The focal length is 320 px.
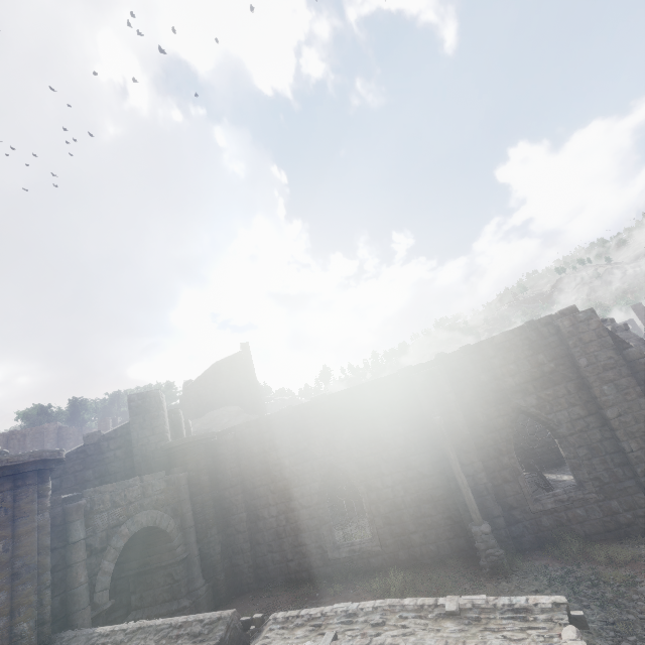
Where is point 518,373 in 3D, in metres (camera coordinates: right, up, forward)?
(7.32, -1.90, 12.05)

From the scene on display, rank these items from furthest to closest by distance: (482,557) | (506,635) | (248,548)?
(248,548) > (482,557) > (506,635)

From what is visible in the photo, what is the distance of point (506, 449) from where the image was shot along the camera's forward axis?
11.6 metres

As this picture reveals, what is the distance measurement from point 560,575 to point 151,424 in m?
15.4

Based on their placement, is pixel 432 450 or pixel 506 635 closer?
pixel 506 635

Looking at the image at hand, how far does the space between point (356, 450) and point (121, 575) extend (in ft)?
31.6

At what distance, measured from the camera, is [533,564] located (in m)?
9.52

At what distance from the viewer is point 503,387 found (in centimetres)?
1210

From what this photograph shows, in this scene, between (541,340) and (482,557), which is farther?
(541,340)

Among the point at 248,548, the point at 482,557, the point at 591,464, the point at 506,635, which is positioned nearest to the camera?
the point at 506,635

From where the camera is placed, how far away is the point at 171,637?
5609mm

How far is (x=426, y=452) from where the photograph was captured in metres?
12.3

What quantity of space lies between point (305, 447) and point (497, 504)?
7276 mm

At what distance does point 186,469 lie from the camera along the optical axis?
1359 cm

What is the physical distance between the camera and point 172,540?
1152 cm

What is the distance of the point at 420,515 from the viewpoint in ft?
39.0

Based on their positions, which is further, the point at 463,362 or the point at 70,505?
the point at 463,362

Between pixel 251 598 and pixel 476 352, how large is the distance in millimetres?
12584

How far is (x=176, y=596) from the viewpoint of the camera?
11.2 m

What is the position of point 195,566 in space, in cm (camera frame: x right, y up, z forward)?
(-470, -900, 1188)

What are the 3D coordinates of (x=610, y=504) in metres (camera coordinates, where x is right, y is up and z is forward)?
(9.31, -5.88, 10.43)

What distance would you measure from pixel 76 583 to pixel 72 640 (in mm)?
1755

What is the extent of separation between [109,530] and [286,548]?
6604mm
